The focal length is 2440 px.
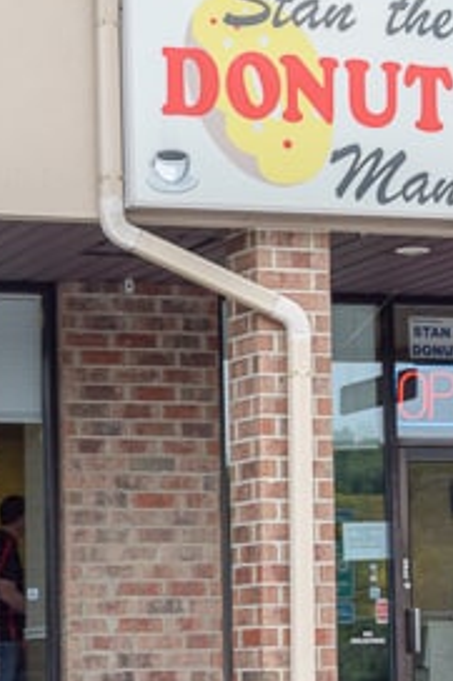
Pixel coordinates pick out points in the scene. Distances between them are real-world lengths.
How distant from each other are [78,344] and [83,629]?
5.60 feet

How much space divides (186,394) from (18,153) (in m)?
3.46

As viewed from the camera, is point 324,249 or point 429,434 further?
point 429,434

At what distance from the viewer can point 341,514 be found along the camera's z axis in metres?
15.1

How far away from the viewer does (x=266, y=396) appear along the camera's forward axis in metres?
12.2

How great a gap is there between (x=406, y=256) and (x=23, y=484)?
2.76m

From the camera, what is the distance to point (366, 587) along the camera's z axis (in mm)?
15178

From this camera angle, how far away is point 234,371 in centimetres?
1255

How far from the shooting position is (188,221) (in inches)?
474

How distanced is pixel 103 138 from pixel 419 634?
4.73m

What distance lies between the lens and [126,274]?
14.4 meters

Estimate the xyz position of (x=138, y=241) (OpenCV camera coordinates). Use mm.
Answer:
(-424, -479, 11816)

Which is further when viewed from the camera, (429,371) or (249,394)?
(429,371)

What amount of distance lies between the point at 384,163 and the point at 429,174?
9.4 inches

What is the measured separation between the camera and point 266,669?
39.2ft

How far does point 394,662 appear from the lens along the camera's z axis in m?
15.1

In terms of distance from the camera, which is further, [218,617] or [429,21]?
[218,617]

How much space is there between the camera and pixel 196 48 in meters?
12.0

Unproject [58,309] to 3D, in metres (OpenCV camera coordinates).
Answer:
(-1.01, -0.19, 14.66)

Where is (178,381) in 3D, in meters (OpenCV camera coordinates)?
(-0.29, 0.25, 14.89)

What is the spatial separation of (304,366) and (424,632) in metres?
3.54
